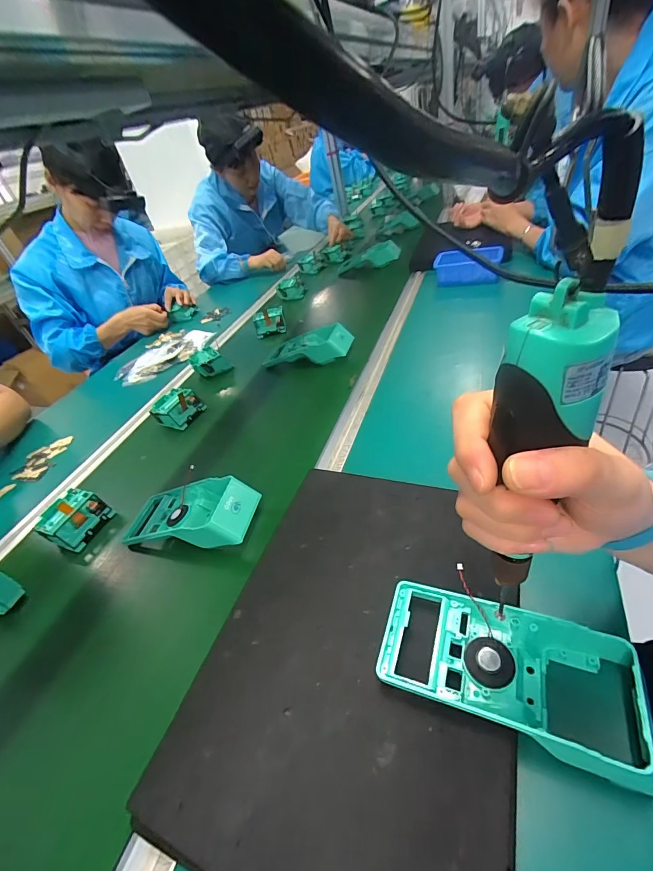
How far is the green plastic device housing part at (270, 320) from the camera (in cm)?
93.7
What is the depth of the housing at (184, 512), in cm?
50.3
